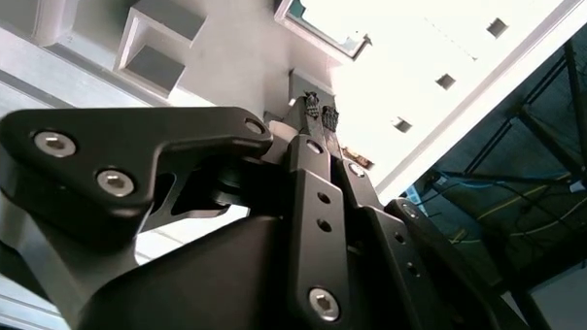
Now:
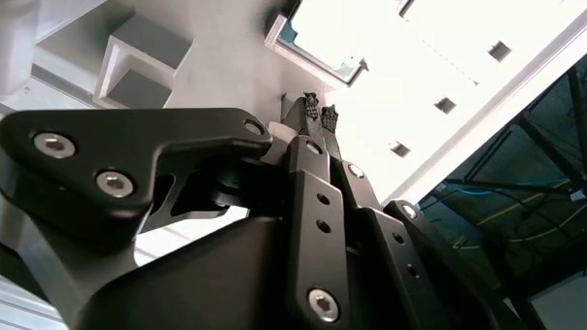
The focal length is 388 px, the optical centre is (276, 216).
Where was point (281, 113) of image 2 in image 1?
[289, 90]
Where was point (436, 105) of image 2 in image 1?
[437, 81]
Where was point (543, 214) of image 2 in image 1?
[543, 208]
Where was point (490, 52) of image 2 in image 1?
[488, 29]
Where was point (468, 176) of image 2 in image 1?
[469, 169]
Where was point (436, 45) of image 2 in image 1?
[437, 21]
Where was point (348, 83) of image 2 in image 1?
[353, 58]
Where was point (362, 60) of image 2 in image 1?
[366, 35]
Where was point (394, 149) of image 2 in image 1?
[396, 126]
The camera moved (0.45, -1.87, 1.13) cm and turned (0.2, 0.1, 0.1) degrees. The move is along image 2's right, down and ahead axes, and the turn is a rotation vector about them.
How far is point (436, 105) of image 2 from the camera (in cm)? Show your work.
Match in image 1: (437, 81)
Lens distortion: small
With the camera's turn undone = (437, 81) rotated by (-0.2, -0.1, -0.1) degrees = (436, 82)
Disparity in y = 82 − 105 = -23 px
Pixels from centre = 82 − 216 = -134 px
Depth = (focal length × move down − pixels from centre × move ahead) ÷ disparity = (388 × (-1.87) − (-134) × 1.13) ÷ (-23) = (-725.56 − (-151.42)) ÷ (-23) = -574.14 ÷ (-23) = 25.0 cm
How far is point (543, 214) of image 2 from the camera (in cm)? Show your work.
Match in image 1: (543, 208)
Lens distortion: small
With the camera's turn undone = (543, 208) rotated by (-0.2, -0.1, -0.1) degrees = (542, 209)
Disparity in y = 209 − 214 = -5 px, too small to triangulate
Depth by eye ≈ 133.1 cm
